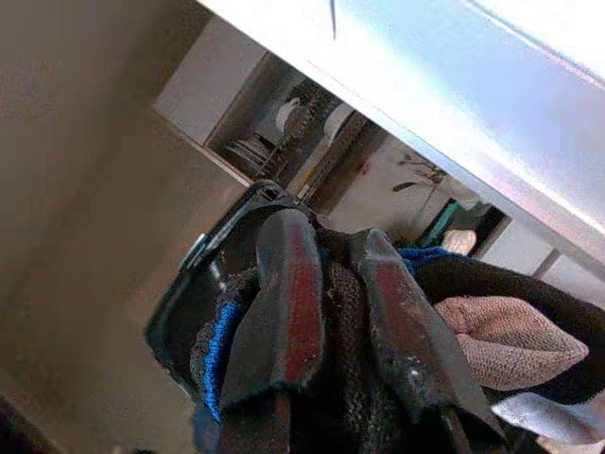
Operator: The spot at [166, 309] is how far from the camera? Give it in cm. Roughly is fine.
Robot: 82
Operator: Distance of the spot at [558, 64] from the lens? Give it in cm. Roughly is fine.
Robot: 17
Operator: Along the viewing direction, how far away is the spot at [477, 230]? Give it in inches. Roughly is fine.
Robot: 41
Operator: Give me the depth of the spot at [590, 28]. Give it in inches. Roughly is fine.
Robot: 6
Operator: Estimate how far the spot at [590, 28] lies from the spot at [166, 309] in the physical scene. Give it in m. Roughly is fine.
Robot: 0.83
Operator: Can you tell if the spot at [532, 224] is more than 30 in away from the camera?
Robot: no
